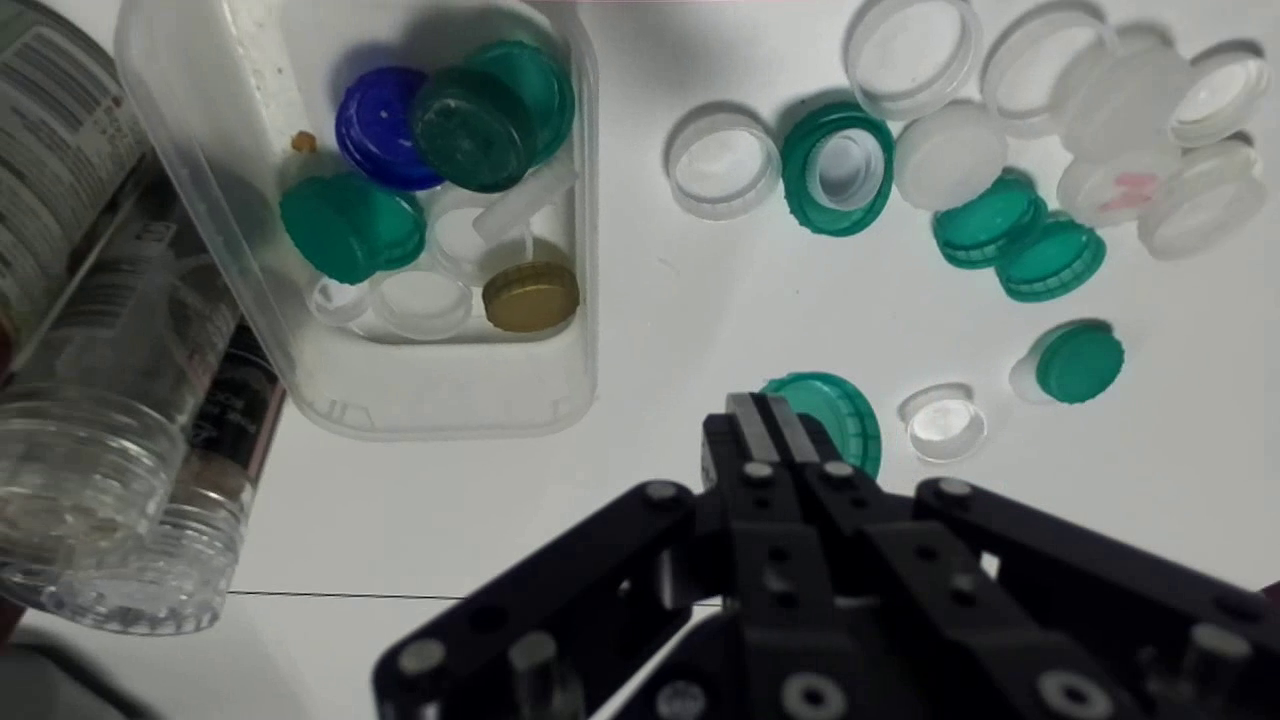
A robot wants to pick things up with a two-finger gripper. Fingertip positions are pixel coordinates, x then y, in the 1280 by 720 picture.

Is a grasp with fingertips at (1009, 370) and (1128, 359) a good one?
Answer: Yes

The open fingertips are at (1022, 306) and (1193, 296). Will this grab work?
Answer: No

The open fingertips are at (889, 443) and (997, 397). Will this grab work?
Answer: Yes

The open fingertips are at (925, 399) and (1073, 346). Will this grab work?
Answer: No

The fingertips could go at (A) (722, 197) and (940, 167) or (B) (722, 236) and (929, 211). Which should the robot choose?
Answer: A

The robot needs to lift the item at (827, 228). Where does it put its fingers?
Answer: [[759, 197], [915, 124]]

